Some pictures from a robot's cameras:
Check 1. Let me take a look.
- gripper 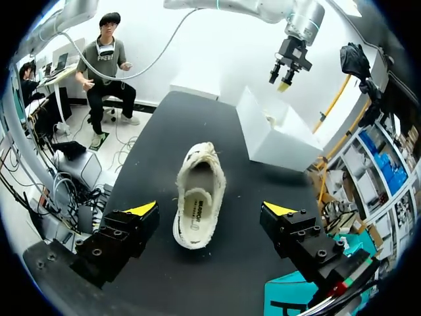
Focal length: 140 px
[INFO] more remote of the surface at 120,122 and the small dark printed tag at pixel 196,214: surface at 120,122
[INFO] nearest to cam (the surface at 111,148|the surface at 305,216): surface at 305,216
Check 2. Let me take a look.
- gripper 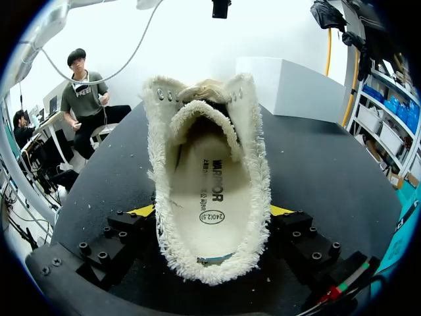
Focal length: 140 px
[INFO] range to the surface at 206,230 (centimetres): 8.6
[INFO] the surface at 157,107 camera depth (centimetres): 8.9
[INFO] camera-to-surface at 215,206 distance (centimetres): 10.0
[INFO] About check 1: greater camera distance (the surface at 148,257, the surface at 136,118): surface at 136,118
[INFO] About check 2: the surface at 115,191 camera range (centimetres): 12.4
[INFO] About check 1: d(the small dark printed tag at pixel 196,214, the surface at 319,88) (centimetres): 202.5
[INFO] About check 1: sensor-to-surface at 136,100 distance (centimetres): 157.9
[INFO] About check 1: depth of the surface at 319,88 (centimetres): 125.3
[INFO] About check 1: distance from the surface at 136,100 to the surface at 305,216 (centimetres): 202.9
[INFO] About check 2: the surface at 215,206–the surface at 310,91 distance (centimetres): 36.3
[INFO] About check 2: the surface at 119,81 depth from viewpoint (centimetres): 119.5
